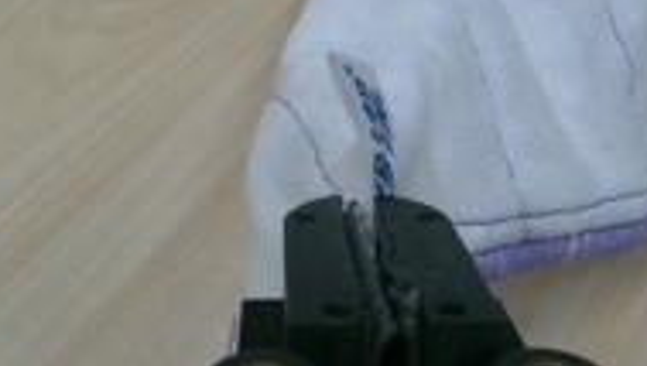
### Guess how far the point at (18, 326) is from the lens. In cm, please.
The camera is 14.6cm from the point at (18, 326).

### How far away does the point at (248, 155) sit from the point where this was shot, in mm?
171mm, roughly.

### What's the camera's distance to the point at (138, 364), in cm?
I'd say 14.1cm.

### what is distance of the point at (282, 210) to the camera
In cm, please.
I'd say 15.2cm.

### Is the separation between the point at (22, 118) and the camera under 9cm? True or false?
false

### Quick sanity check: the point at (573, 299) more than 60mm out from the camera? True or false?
true

